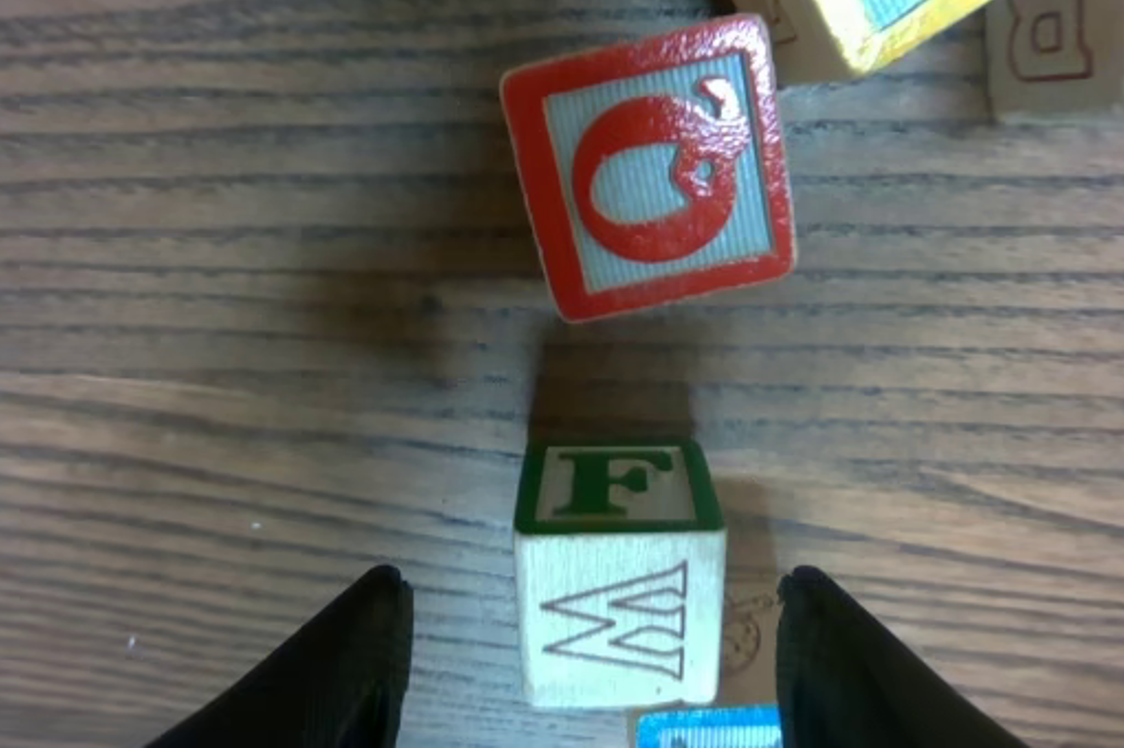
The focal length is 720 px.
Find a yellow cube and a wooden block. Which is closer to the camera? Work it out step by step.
Yellow cube: pixel (850, 7), depth ≈ 7.5 cm
Wooden block: pixel (619, 524), depth ≈ 9.9 cm
Compare the depths: 7.5 < 9.9
Closer: yellow cube
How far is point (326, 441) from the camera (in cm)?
12.4
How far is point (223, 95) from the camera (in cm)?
10.5
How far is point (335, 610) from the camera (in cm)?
7.8
